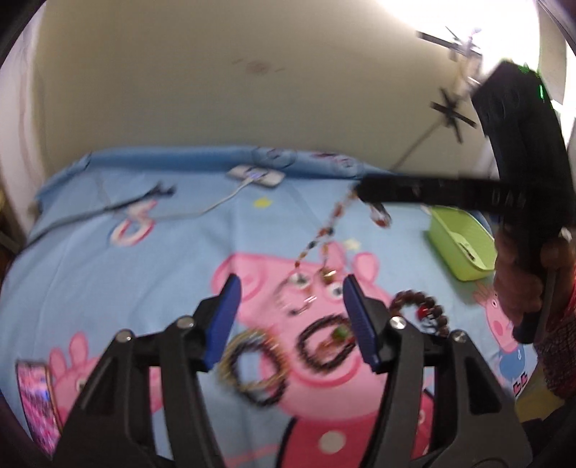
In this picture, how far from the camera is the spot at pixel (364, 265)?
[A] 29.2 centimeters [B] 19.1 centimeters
A

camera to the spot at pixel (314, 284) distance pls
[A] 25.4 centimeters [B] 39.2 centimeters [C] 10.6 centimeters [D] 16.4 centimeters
A

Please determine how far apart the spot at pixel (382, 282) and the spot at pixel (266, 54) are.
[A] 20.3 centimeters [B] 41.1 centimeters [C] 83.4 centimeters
B

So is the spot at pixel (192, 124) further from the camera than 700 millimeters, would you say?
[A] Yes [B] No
B

